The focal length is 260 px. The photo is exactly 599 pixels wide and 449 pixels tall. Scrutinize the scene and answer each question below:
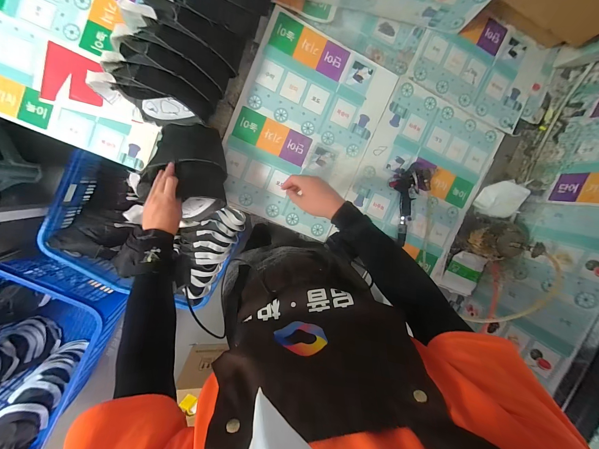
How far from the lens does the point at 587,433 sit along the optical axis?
0.571 meters

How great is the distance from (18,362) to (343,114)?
1.990 meters

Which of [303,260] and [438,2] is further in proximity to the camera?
[438,2]

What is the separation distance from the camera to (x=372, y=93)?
2.449 feet

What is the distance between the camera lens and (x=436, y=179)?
0.828 metres

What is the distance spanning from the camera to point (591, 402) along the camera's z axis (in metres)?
0.577

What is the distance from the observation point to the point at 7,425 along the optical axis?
42.66 inches

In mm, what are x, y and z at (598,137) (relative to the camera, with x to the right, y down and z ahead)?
(850, -247, 733)

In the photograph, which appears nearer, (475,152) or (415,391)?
(415,391)

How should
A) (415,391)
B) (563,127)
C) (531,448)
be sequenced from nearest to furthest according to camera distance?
(531,448), (415,391), (563,127)

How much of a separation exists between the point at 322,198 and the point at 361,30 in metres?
0.548

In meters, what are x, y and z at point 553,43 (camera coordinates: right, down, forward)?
(0.755, -0.539, 0.767)

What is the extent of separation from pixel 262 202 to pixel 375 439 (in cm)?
62.0

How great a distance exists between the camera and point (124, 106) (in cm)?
67.2

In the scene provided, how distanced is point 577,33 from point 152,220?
1.220 m

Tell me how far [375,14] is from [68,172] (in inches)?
49.33

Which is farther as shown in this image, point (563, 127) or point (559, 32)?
point (563, 127)

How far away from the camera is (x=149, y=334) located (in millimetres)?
467

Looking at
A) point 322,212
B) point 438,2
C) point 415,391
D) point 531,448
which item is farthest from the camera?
point 438,2

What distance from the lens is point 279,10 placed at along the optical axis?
68.3cm

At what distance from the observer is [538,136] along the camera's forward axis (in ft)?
2.767

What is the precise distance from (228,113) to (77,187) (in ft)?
2.804

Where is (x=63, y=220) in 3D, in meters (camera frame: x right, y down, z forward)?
(-1.021, -0.017, 1.114)
